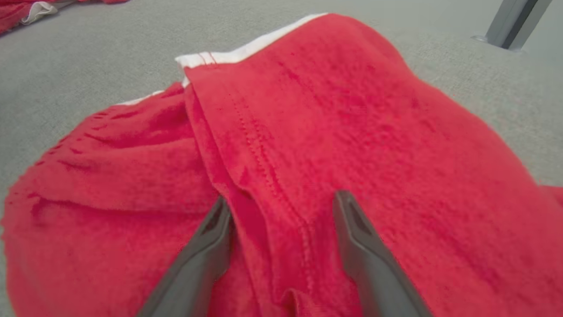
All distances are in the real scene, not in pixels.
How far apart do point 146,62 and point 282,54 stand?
164 millimetres

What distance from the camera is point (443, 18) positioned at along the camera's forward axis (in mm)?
529

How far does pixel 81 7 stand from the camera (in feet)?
1.182

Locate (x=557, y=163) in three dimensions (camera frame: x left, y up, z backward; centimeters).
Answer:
(-15.8, -0.2, -14.7)

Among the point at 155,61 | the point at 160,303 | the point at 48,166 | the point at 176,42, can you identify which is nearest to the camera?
the point at 160,303

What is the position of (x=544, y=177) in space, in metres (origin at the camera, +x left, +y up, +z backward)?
(-0.142, -0.010, -0.140)

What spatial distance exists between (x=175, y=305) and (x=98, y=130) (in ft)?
0.327

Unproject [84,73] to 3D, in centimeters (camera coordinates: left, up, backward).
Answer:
(17.7, 7.6, -23.9)

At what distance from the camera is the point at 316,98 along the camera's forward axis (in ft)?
0.412

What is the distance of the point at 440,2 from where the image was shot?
0.516 m

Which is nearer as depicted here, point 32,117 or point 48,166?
point 48,166

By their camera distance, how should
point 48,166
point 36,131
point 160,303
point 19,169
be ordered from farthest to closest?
point 36,131, point 19,169, point 48,166, point 160,303

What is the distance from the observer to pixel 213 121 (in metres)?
0.113

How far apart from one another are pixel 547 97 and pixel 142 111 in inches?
10.75

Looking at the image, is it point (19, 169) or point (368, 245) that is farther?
point (19, 169)

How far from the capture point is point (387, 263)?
0.072m

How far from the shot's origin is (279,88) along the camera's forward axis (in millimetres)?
128

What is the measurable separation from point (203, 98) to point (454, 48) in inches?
9.71

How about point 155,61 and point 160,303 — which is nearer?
point 160,303

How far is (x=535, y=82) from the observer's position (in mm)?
209

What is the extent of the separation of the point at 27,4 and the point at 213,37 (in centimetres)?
24.5

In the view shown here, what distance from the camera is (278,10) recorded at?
1.065ft

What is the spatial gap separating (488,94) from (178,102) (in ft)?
0.695
